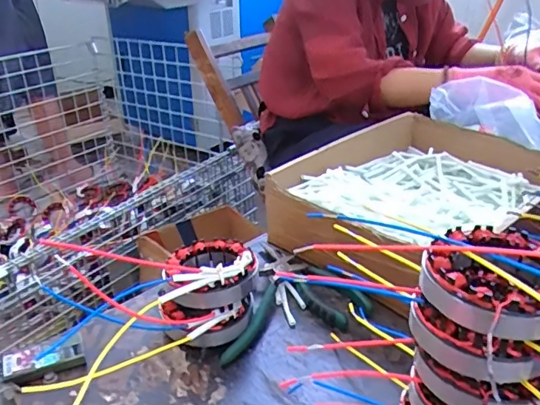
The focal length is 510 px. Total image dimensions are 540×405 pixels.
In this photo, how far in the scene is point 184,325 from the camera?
43.3cm

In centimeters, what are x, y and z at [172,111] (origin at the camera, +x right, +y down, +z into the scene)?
(-28.1, -26.2, 146.9)

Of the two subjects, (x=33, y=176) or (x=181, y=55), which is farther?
(x=33, y=176)

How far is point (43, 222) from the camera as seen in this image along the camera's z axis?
1412mm

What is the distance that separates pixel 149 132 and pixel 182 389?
1248 millimetres

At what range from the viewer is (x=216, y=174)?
133.1 cm

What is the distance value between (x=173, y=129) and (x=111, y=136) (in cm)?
42.0

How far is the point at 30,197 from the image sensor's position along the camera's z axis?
1.524 m

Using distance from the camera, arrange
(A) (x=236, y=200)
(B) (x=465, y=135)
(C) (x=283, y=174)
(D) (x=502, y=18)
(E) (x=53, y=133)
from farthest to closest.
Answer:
(D) (x=502, y=18) → (E) (x=53, y=133) → (A) (x=236, y=200) → (B) (x=465, y=135) → (C) (x=283, y=174)

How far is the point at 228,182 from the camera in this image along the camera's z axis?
1.374 metres

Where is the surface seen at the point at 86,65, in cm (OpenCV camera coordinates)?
(-62.3, -46.3, 172.2)

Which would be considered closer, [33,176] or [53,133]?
[53,133]

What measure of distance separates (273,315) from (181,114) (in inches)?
41.81

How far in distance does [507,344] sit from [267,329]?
0.240 m

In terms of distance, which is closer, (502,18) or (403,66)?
(403,66)

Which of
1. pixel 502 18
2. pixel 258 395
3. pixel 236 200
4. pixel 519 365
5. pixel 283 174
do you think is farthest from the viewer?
pixel 502 18

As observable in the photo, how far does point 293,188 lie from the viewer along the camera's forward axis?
0.596 m

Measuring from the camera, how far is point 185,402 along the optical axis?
416mm

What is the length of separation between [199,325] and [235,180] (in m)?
0.973

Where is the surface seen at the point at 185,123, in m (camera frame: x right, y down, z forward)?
(-0.246, -0.232, 1.493)

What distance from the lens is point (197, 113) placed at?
1482mm

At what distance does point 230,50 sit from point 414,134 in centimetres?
64.2

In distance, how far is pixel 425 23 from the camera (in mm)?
1109
